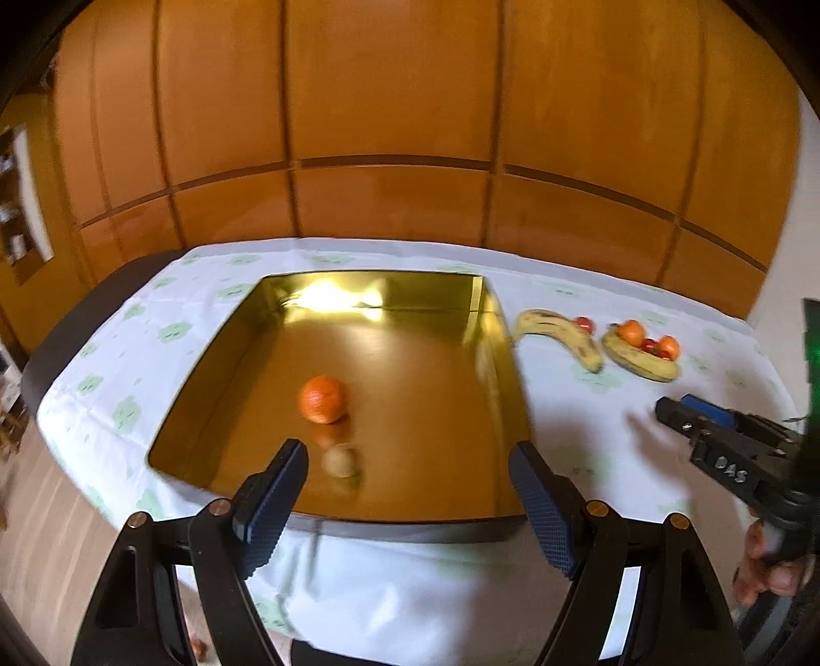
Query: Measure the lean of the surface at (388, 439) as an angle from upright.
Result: About 89°.
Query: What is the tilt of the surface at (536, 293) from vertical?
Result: About 90°.
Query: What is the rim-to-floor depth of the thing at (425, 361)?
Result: About 2.1 inches.
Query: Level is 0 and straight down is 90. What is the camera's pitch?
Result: About 39°.
